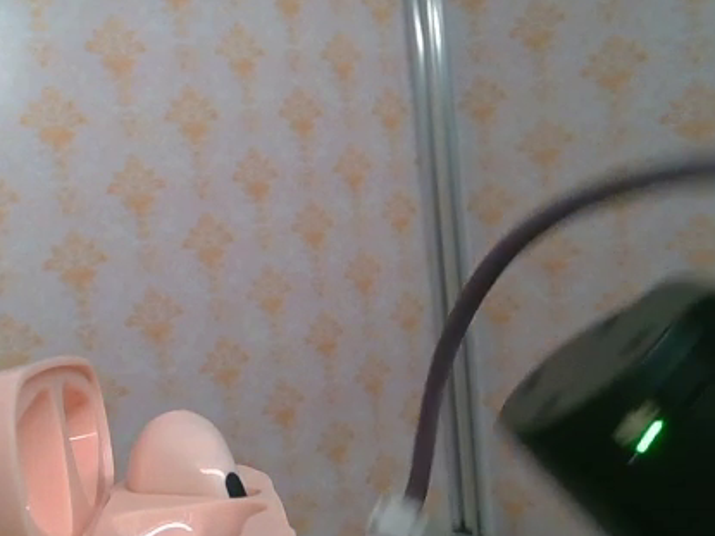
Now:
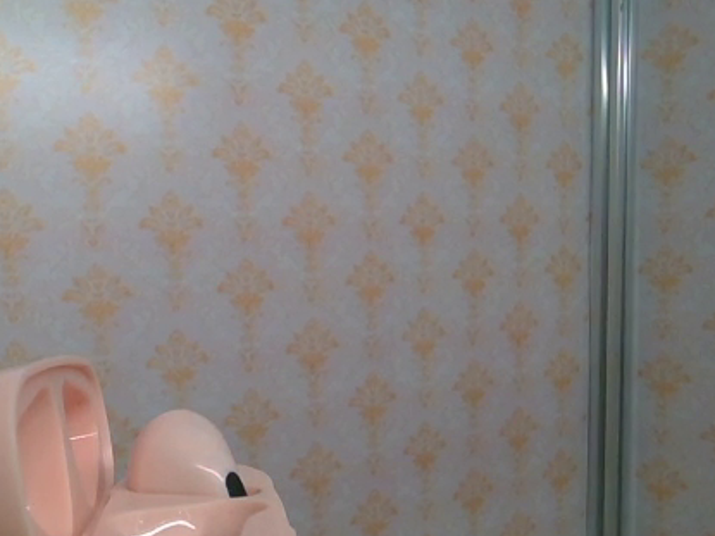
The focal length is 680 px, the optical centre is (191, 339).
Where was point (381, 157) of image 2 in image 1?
[205, 114]
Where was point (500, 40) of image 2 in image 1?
out of view
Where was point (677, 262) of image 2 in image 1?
[499, 197]
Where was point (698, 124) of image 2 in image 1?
[503, 63]
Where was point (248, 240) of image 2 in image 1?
[72, 212]
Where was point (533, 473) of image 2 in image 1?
[391, 414]
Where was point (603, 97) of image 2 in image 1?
[418, 41]
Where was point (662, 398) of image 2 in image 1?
[498, 328]
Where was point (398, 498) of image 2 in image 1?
[263, 459]
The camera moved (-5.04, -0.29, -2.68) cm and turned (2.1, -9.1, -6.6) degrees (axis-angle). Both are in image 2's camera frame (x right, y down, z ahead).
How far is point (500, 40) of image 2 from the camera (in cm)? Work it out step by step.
In image 1: out of view, so can't triangulate
Depth ~ 73.9 cm
